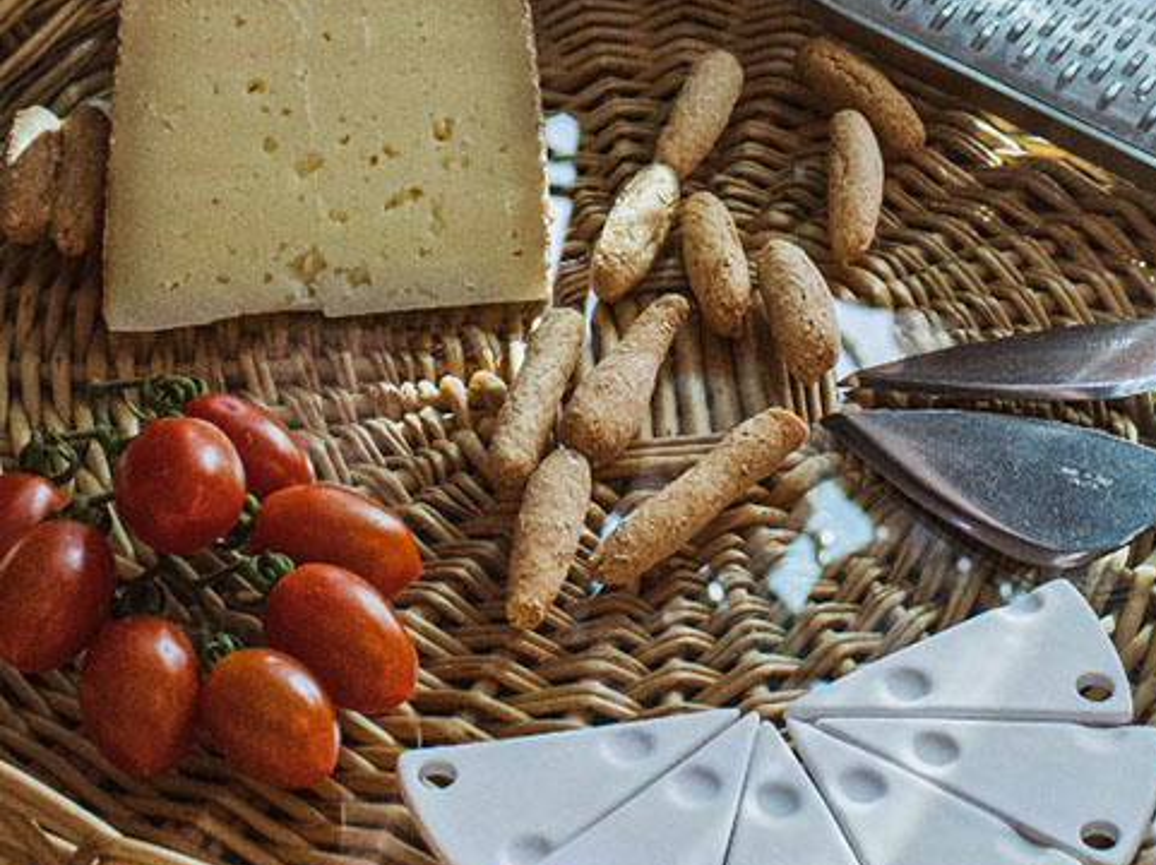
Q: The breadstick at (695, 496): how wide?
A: Approximately 0.5 in
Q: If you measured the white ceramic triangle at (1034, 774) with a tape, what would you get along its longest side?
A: Approximately 2.8 in
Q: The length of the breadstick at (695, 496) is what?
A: Approximately 2.3 in
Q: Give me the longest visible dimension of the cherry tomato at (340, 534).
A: Approximately 1.4 in
